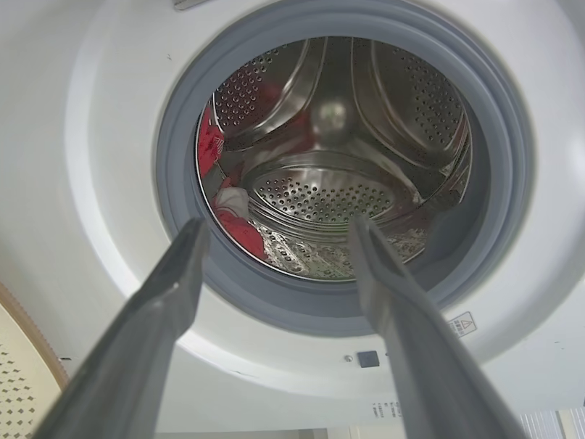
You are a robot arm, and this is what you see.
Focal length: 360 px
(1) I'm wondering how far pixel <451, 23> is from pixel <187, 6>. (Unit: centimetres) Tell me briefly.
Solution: That's roughly 21.0 cm.
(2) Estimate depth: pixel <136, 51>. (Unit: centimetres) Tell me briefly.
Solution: 30.2 cm from the camera.
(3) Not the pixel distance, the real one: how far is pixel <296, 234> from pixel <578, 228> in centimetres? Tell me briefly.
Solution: I get 53.4 cm.
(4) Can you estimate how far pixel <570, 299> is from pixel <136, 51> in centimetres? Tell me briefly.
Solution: The distance is about 45.5 cm.
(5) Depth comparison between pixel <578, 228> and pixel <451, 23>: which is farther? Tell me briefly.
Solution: pixel <578, 228>
